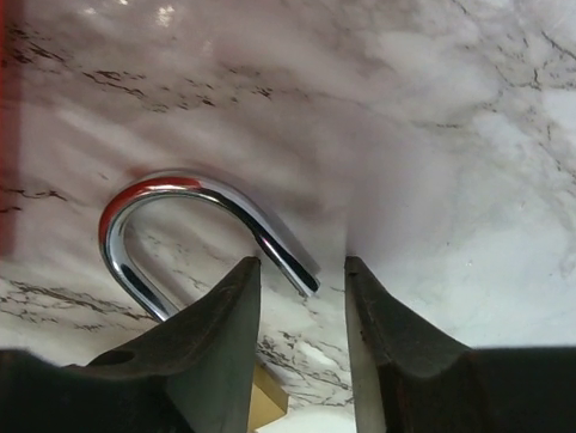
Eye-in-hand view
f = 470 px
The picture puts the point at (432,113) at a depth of 11.5 cm.
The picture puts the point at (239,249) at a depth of 15.2 cm.
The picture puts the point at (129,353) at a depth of 7.8 cm.
